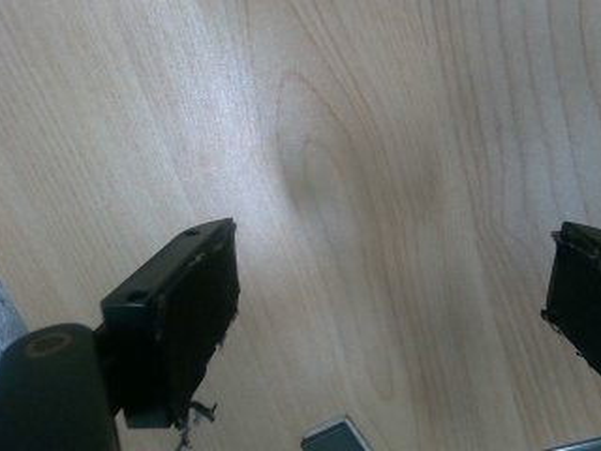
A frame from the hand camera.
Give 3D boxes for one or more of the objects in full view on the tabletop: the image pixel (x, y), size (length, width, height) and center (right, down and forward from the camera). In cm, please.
dark rectangular metal object: [162, 329], [3.2, 1.6, 6.8], [-2.6, 1.6, 11.5] cm

